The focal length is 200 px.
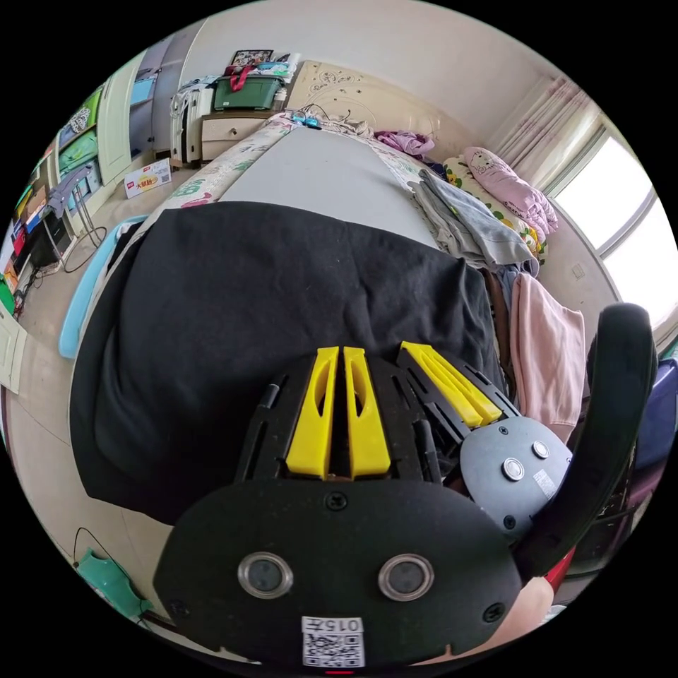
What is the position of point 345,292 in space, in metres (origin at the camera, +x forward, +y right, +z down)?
(0.200, 0.003, -0.055)

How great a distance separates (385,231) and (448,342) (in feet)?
0.63

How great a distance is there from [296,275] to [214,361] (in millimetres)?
111

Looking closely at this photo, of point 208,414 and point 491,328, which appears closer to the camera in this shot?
point 208,414

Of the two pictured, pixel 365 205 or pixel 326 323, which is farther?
pixel 365 205

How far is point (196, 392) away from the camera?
0.13 metres

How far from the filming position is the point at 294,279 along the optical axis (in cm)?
18.5

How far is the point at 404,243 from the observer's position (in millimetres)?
284

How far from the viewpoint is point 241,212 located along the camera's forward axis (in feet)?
0.64

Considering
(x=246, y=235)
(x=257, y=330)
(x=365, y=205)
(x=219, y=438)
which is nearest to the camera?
(x=219, y=438)

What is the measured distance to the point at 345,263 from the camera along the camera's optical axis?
0.21 meters

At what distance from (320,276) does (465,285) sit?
0.27m

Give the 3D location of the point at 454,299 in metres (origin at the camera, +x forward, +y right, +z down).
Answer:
(0.270, 0.172, -0.071)

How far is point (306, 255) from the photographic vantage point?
200 millimetres

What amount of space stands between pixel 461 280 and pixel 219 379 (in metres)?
0.37

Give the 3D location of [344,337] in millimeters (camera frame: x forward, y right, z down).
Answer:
(182, 2, -7)

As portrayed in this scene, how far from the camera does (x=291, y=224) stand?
0.21 meters

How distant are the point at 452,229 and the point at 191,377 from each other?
617 mm

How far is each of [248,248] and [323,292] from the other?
97 millimetres

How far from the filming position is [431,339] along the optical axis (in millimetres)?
223

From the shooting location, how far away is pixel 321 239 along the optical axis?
0.701 feet

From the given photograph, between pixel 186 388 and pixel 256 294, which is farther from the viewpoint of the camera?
pixel 256 294

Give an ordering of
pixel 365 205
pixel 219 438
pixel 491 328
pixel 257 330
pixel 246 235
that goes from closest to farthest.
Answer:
1. pixel 219 438
2. pixel 257 330
3. pixel 246 235
4. pixel 491 328
5. pixel 365 205
